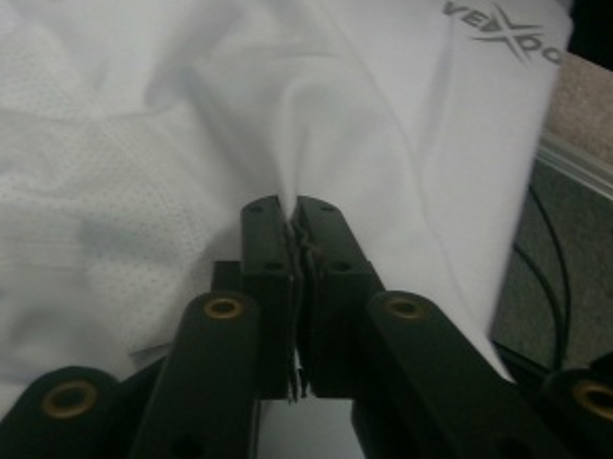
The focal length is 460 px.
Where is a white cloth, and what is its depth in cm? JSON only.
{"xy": [53, 114], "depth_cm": 14.4}
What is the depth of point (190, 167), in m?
0.140
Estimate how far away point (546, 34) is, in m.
0.178
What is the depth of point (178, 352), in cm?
6.4
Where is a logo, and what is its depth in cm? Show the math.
Location: (519, 36)
Endpoints: (448, 4), (562, 58)
Size in pixels = sqrt((562 - 448)**2 + (58 - 4)**2) = 126 px
Real size ~ 4.8 cm
Distance = focal length * real size / size in pixels = 460 * 4.8 / 126 = 17.5 cm
